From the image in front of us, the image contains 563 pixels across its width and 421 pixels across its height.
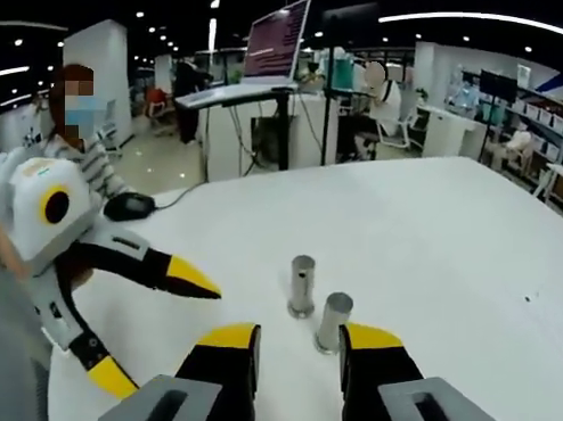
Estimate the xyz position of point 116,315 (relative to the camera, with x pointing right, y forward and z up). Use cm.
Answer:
(-18.1, 19.9, -11.2)

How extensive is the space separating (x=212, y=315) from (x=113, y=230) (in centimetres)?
12.4

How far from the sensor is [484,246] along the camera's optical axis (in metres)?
0.289

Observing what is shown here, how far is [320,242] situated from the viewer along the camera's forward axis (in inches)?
12.28

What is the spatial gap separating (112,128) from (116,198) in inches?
144.59

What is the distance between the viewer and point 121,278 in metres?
0.247

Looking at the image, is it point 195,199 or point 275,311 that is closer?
point 275,311

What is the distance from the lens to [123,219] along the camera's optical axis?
1.158 feet

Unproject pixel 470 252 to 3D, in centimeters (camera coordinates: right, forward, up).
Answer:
(28.7, 28.2, -6.1)

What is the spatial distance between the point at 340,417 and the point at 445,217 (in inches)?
14.67

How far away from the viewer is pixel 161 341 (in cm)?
18.3

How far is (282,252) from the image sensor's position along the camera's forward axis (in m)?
0.299

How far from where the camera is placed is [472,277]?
23.8 centimetres

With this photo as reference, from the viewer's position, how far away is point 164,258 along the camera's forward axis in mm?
176

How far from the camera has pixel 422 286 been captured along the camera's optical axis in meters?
0.238

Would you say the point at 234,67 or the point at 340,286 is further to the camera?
the point at 234,67

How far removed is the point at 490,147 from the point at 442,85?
2.175 meters

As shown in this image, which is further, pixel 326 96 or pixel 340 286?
pixel 326 96

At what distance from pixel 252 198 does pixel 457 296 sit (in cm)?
34.7

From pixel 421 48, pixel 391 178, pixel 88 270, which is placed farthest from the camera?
pixel 421 48

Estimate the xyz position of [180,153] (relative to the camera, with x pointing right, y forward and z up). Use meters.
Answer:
(-1.400, 3.082, 0.803)

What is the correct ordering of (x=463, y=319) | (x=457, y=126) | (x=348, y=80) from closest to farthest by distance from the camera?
(x=463, y=319)
(x=348, y=80)
(x=457, y=126)
